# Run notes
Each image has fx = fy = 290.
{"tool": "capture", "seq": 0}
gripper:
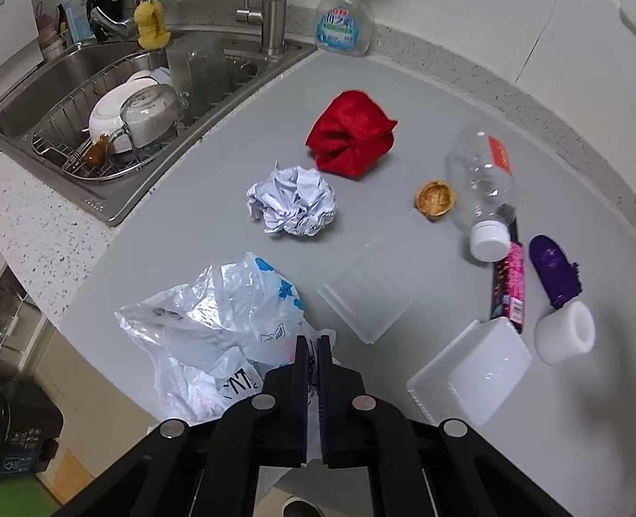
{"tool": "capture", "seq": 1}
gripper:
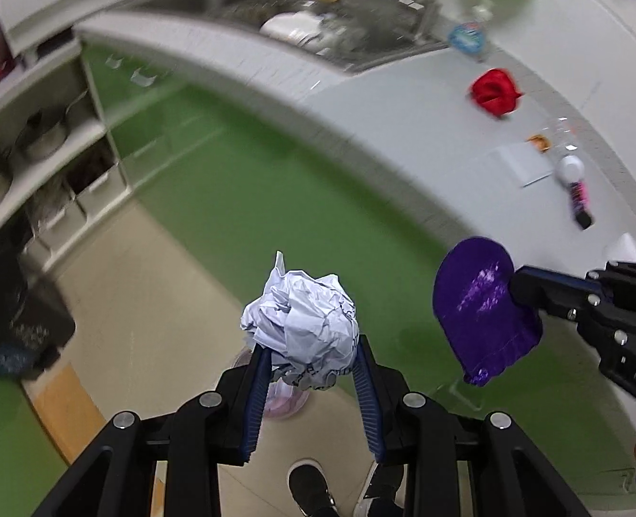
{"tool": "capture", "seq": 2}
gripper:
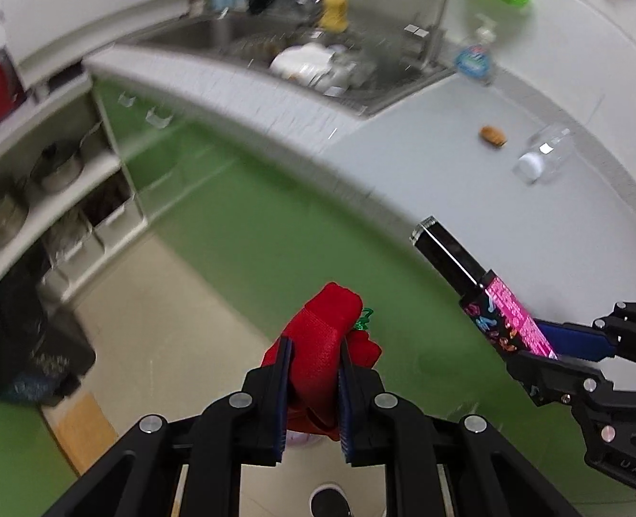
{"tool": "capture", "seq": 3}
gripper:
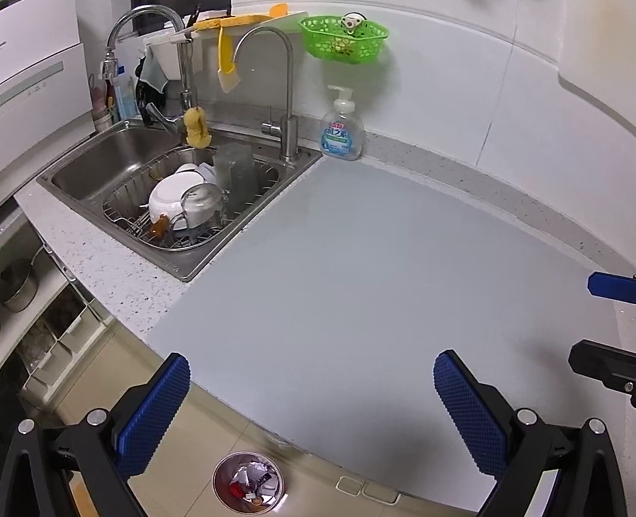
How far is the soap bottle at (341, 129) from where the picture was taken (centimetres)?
I'd estimate 53.7 cm.

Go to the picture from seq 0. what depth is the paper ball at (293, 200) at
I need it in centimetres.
Close to 17.5 cm.

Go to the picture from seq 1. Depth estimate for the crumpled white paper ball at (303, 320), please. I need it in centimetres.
Roughly 10.1 cm.

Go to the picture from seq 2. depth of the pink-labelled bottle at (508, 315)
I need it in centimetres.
12.2 cm.

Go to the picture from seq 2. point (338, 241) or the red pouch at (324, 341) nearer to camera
The red pouch at (324, 341) is nearer.

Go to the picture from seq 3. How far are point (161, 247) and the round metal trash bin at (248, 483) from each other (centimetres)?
It comes to 83.8 cm.

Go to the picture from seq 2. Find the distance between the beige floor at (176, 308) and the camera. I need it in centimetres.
About 98.7 cm from the camera.

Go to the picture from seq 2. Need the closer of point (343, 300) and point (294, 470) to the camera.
Point (343, 300), by the look of it.

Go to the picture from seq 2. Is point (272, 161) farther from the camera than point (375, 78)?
nope

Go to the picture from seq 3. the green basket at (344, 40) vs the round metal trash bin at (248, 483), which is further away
Looks like the round metal trash bin.

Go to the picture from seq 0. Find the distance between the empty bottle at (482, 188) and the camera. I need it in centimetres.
Maybe 19.9 cm.

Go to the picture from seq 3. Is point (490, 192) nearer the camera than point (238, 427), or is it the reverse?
Going with point (490, 192).

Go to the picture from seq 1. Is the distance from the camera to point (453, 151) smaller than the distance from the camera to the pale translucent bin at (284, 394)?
yep

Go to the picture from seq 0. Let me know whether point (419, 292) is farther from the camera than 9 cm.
yep

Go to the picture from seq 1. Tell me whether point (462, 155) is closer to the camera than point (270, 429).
yep

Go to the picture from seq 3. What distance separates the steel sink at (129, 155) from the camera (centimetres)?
Close to 79.8 cm.

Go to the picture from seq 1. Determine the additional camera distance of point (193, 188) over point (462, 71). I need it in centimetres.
Something like 16.3 cm.

